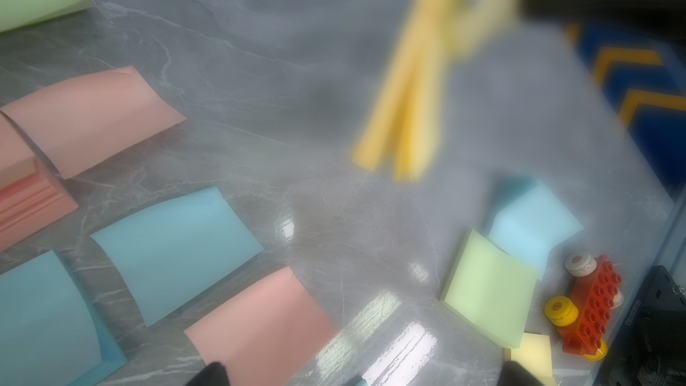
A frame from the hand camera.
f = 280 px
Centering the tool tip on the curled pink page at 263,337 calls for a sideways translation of sixty-nine millimetres to the left.
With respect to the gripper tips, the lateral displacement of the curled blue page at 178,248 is one hundred twenty-five millimetres to the left.
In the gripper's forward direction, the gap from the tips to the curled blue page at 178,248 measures ninety-eight millimetres.
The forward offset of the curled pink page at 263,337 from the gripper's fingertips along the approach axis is seventy-six millimetres.
